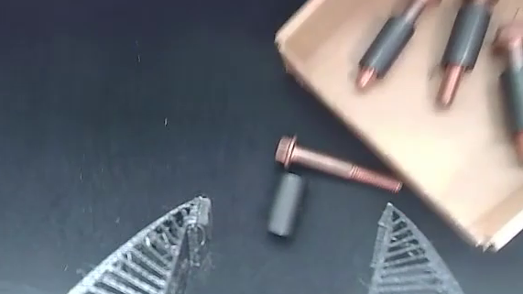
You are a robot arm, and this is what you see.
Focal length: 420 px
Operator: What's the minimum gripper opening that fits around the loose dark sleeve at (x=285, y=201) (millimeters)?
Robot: 14 millimeters, roughly.
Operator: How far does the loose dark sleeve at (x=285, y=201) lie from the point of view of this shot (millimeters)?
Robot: About 245 millimeters from the camera.
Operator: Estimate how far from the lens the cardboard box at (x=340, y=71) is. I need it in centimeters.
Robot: Estimated at 25.8 centimeters.
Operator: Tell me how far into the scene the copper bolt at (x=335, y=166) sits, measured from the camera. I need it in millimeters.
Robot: 246 millimeters or so.
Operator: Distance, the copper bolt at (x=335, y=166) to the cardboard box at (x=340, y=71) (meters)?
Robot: About 0.060 meters, straight-line.
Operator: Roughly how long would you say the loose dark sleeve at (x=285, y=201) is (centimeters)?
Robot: Best guess, 3.8 centimeters.
